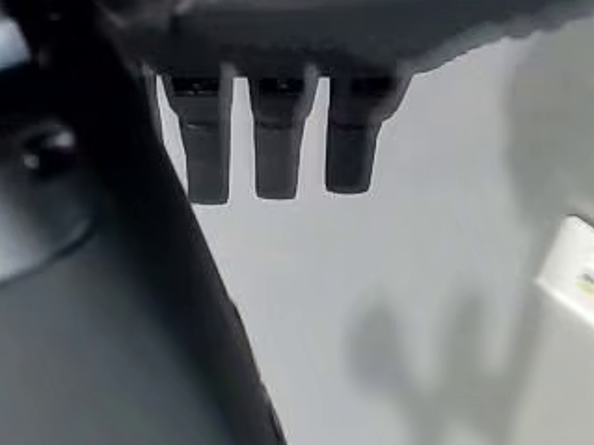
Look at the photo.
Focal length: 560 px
Q: In this picture, how far from the camera is the spot at (x=425, y=172)? [mm] Leave out the unit.
A: 541
Q: In this picture, how far from the camera is the spot at (x=522, y=347)? [mm] Leave out the unit.
A: 521
Q: In this picture, how far from the camera is the spot at (x=563, y=440)? [mm] Leave out the unit.
A: 508
Q: In this picture, how far from the camera is the spot at (x=511, y=192)? [mm] Leave out the unit.
A: 561
Q: In this picture, how far from the camera is the spot at (x=550, y=181)? [mm] Leave out the unit.
A: 578
